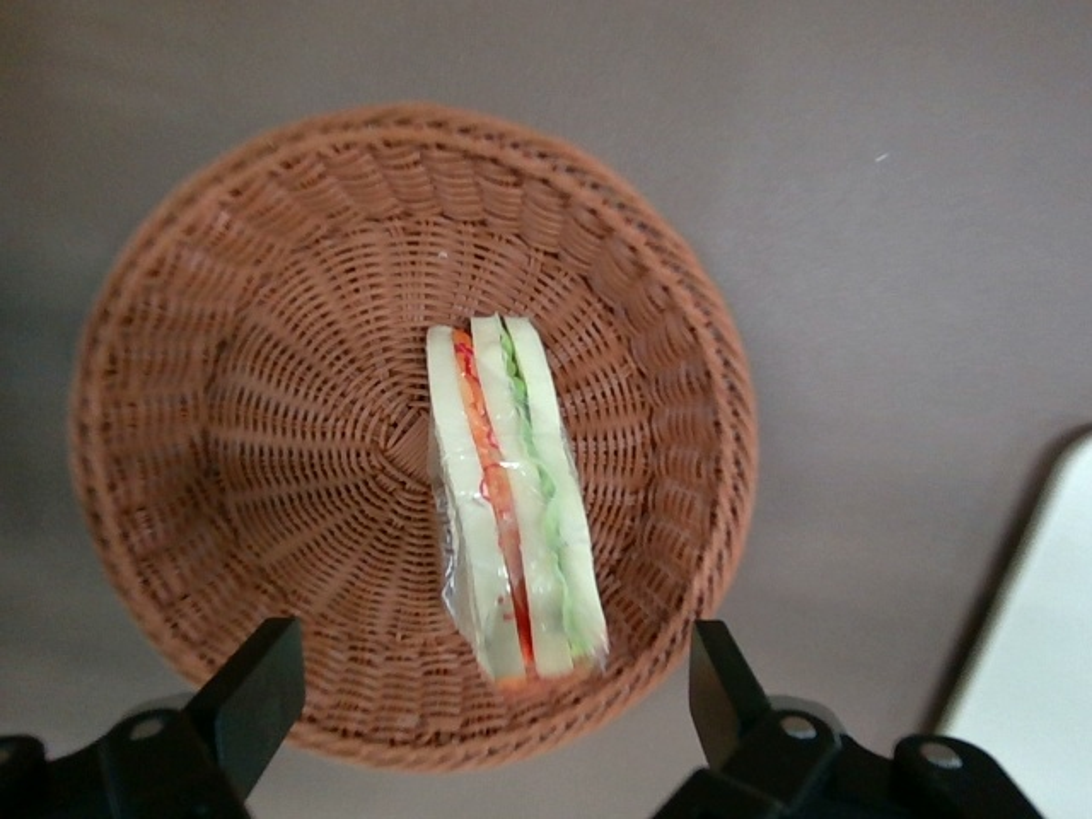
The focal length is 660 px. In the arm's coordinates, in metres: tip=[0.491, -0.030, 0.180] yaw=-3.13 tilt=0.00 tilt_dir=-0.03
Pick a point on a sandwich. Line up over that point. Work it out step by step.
Sandwich: at (512, 500)
Spot straight below the gripper: (515, 531)
Offset right in the picture ~ -0.001 m
Offset up in the picture ~ 0.009 m
Picture right, in the arm's axes = (cos(yaw), sin(yaw)) = (cos(-3.13), sin(-3.13)) = (-1.000, -0.012)
Picture up, in the arm's axes = (-sin(yaw), cos(yaw)) = (0.012, -1.000)
Move = offset right * picture right + offset up * picture up = -0.001 * (-1.000, -0.012) + 0.009 * (0.012, -1.000) = (0.001, -0.009) m
New position = tip + move = (0.491, -0.030) + (0.001, -0.009) = (0.492, -0.039) m
Length of the move = sqrt(0.001**2 + (-0.009)**2) = 0.009 m
Already lined up (within 0.02 m)? 0.009 < 0.02, so yes
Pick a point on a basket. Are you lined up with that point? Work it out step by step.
Basket: at (224, 444)
Spot straight below the gripper: (515, 531)
Offset right in the picture ~ -0.147 m
Offset up in the picture ~ 0.014 m
Picture right, in the arm's axes = (cos(yaw), sin(yaw)) = (cos(-3.13), sin(-3.13)) = (-1.000, -0.012)
Picture up, in the arm's axes = (-sin(yaw), cos(yaw)) = (0.012, -1.000)
Move = offset right * picture right + offset up * picture up = -0.147 * (-1.000, -0.012) + 0.014 * (0.012, -1.000) = (0.147, -0.012) m
New position = tip + move = (0.491, -0.030) + (0.147, -0.012) = (0.638, -0.042) m
Length of the move = sqrt(0.147**2 + (-0.012)**2) = 0.147 m
Lined up (within 0.02 m)? 0.147 >= 0.02, so no
